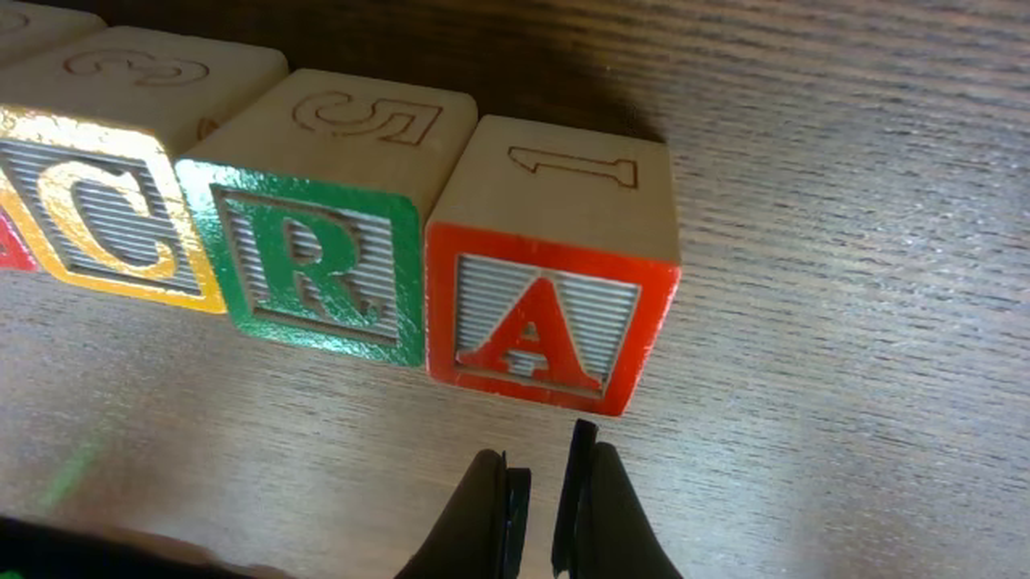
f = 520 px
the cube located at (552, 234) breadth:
2.7 cm
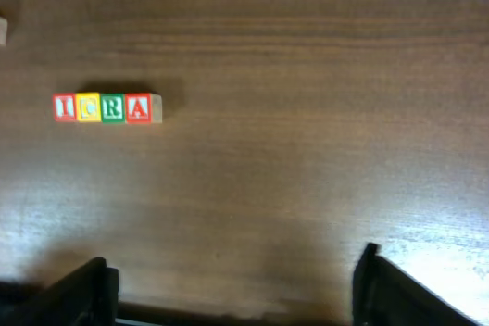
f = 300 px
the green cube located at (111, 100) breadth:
2.7 cm
